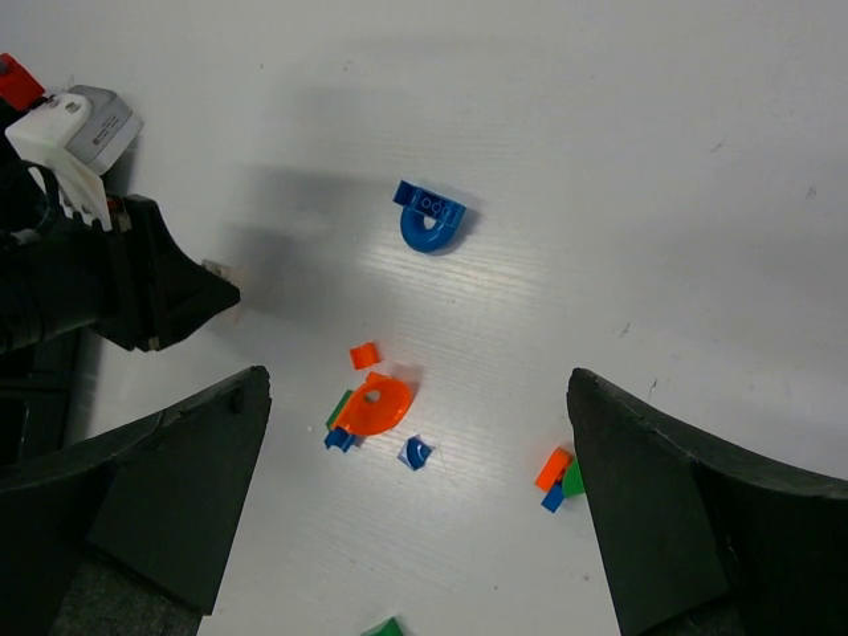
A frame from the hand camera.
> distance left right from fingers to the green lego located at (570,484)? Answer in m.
Probably 0.081 m to the right.
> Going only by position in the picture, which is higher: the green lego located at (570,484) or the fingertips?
In the picture, the fingertips appear higher than the green lego located at (570,484).
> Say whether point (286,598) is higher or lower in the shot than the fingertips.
Point (286,598) is lower in the shot.
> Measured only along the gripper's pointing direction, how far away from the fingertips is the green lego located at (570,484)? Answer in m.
0.032 m more.
